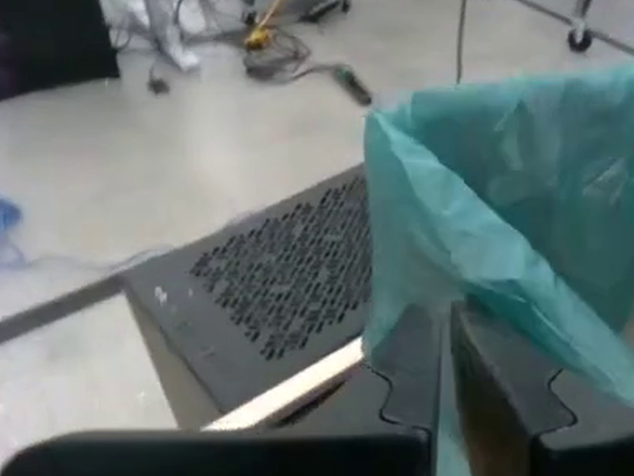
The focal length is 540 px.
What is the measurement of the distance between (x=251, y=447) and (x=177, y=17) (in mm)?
2627

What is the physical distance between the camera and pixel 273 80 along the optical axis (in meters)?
2.212

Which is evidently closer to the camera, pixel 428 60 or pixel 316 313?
pixel 316 313

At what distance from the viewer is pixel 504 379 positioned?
0.068m

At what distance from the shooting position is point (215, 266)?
2.263ft

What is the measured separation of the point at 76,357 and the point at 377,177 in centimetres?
128.6

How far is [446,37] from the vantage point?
8.257 feet

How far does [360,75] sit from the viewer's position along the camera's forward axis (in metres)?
2.233

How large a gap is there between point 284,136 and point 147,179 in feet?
1.560

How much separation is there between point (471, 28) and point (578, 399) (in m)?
2.836

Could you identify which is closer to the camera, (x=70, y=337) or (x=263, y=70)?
(x=70, y=337)

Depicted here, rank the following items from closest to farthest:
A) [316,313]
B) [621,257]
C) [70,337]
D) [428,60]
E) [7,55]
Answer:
1. [621,257]
2. [316,313]
3. [70,337]
4. [7,55]
5. [428,60]

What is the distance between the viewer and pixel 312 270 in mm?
680

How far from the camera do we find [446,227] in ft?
0.398

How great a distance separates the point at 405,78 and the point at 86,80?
123.5 centimetres

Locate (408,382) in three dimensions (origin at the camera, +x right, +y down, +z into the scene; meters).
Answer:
(0.012, 0.019, 0.069)

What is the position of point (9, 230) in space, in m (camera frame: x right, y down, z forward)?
(-0.826, -0.021, 1.596)

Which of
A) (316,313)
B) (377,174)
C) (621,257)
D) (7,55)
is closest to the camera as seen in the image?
(377,174)

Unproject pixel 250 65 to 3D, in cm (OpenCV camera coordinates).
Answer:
(-26.7, -71.3, 227.1)

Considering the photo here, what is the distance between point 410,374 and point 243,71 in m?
2.324

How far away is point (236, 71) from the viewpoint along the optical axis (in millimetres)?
2265

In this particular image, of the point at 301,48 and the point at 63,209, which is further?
the point at 301,48

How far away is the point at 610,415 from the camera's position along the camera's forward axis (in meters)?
0.057
